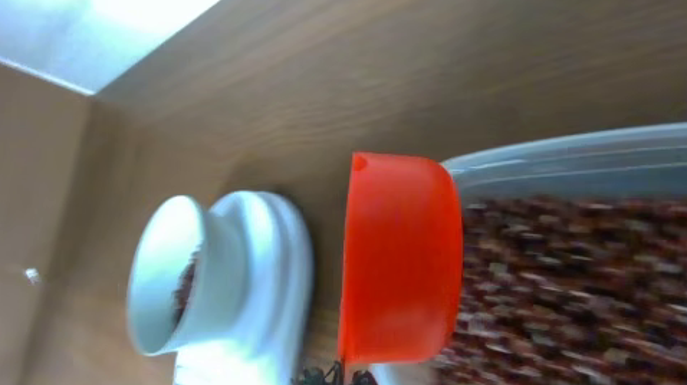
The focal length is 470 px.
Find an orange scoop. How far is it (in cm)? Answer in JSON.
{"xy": [401, 244], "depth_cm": 10.8}
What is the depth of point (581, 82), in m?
0.240
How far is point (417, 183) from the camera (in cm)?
11.5
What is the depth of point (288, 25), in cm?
48.0
